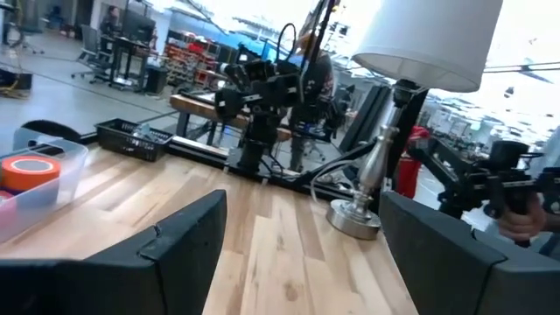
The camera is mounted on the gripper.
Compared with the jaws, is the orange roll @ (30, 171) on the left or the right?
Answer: Left, I think.
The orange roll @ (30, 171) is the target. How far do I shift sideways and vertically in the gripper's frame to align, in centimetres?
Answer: It's 35.2 centimetres to the left and 8.8 centimetres down.
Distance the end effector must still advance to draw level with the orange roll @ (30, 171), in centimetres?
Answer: About 25.4 centimetres, forward only.
